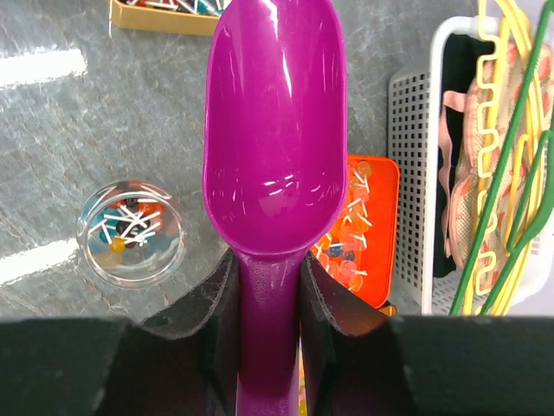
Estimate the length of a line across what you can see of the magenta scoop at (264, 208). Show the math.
True span ~ 5.3 cm
Opposite edges: (206, 208), (340, 208)
Span in the image = 340 - 206 = 134 px
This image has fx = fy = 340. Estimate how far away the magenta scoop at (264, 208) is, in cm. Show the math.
Distance = focal length * true span / span in the image = 340 * 5.3 / 134 = 13.4 cm
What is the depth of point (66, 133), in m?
0.294
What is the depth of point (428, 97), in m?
0.354
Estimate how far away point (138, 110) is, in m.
0.317
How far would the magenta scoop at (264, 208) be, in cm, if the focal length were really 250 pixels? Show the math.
Distance = focal length * true span / span in the image = 250 * 5.3 / 134 = 9.9 cm
